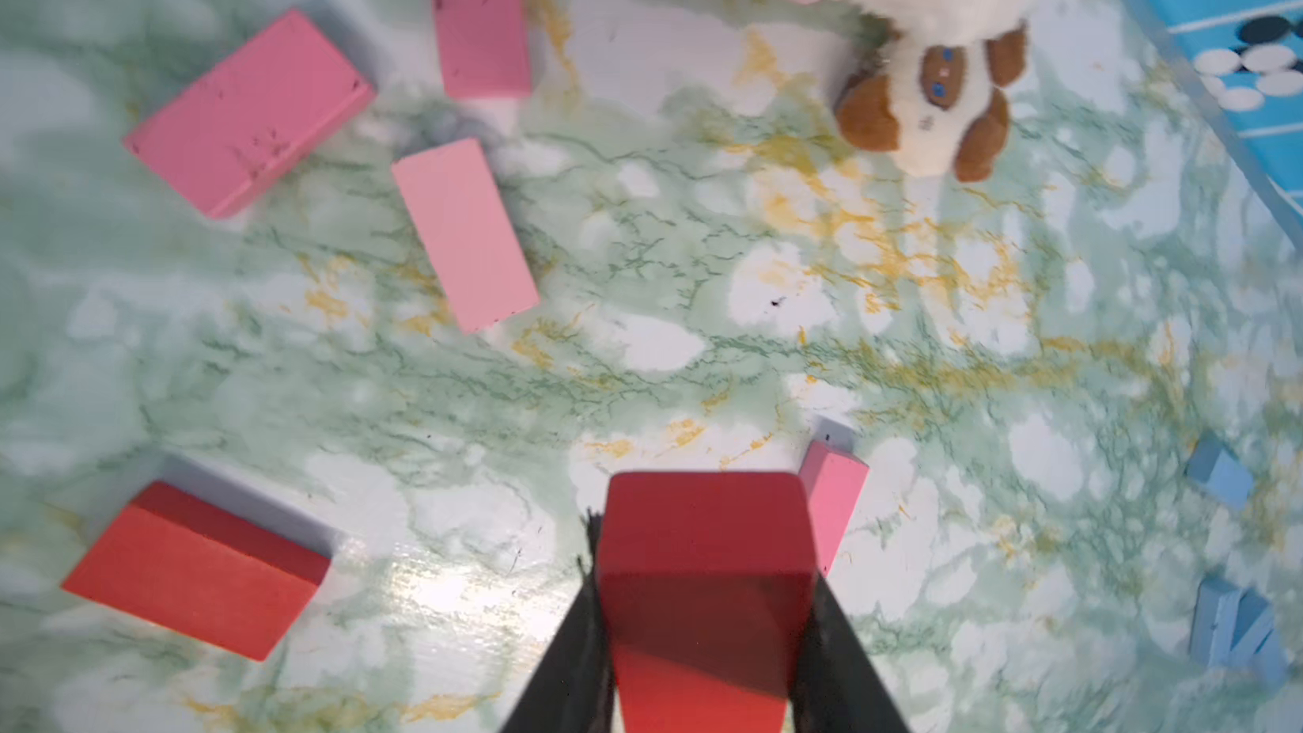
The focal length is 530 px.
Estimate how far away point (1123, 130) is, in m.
0.339
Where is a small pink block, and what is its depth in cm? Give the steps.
Position in the image: (446, 184)
Edges: (426, 250), (507, 216)
Size in pixels = √((507 - 426)² + (250 - 216)²) = 88 px
Actual size ≈ 2.9 cm
Distance from the camera = focal length · actual size / size in pixels = 530 · 2.9 / 88 = 17.5 cm
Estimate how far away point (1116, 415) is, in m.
0.369
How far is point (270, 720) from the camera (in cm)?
19.4
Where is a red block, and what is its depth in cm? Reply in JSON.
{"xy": [183, 563], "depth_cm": 16.6}
